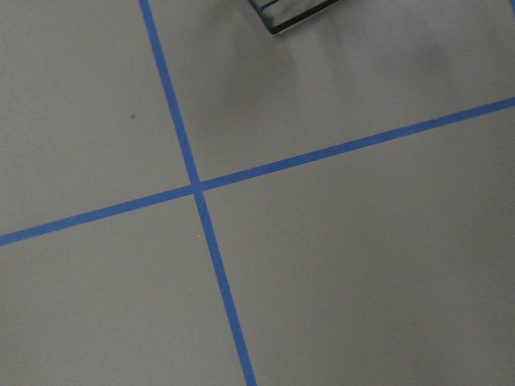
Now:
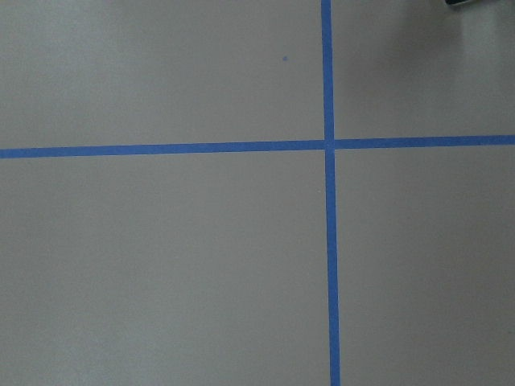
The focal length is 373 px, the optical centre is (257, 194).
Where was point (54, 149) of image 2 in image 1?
out of view
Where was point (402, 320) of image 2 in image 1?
[349, 327]
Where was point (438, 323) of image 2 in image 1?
[384, 324]
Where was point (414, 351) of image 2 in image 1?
[365, 356]
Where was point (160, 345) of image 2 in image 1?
out of view
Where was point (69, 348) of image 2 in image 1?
out of view
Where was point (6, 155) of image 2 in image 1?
out of view
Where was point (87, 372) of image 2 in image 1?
out of view
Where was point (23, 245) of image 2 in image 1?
out of view
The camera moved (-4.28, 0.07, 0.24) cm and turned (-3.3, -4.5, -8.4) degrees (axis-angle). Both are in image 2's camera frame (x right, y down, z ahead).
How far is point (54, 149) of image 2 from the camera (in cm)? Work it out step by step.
In image 1: out of view, so can't triangulate
Estimated depth ~ 40.2 cm
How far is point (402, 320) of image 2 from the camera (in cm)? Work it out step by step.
In image 1: (349, 327)
Lens distortion: small
Without the rotation = (349, 327) rotated by (3.3, 4.5, 8.4) degrees = (359, 320)
Disparity in x = 359 - 402 = -43 px
Pixels from centre = 359 - 257 = 102 px
Depth = (focal length * move right - pixels from centre * move ahead) / disparity = (373 * (-4.28) - 102 * 0.24) / (-43) = (-1596.44 - 24.48) / (-43) = -1620.92 / (-43) = 37.7 cm
